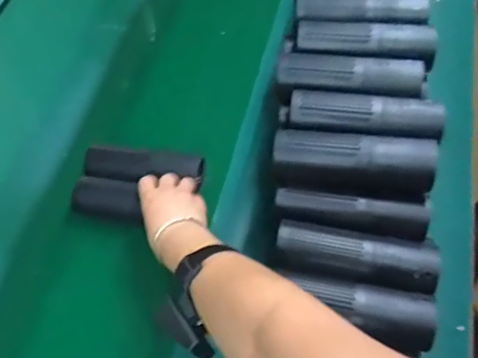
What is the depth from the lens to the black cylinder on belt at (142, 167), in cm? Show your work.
Opposite edges: (84, 159), (203, 173)
Physical size across the view ≈ 16.6 cm
Size in the image = √((203 − 84)² + (173 − 159)²) = 120 px
Focal length ≈ 500 px
Distance = focal length × physical size / size in the image = 500 × 16.6 / 120 = 69.2 cm
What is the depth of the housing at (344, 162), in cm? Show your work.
Opposite edges: (272, 156), (436, 168)
Physical size across the view ≈ 17.0 cm
Size in the image = √((436 − 272)² + (168 − 156)²) = 164 px
Distance = focal length × physical size / size in the image = 500 × 17.0 / 164 = 51.8 cm
